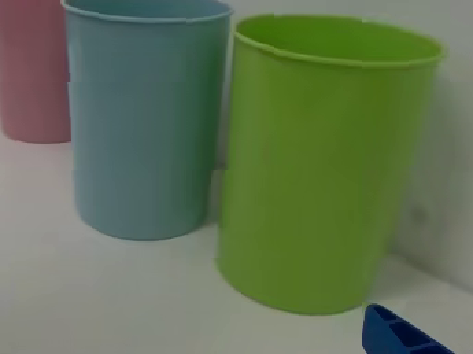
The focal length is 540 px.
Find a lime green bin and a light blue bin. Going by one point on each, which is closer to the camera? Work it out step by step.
Lime green bin: pixel (324, 165), depth ≈ 39.4 cm
Light blue bin: pixel (144, 117), depth ≈ 48.8 cm
Compare the depths: 39.4 < 48.8
Closer to the camera: lime green bin
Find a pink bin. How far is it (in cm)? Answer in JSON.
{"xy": [36, 54], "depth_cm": 69.2}
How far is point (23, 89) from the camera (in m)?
0.717
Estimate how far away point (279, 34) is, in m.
0.492
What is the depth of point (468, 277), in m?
0.494
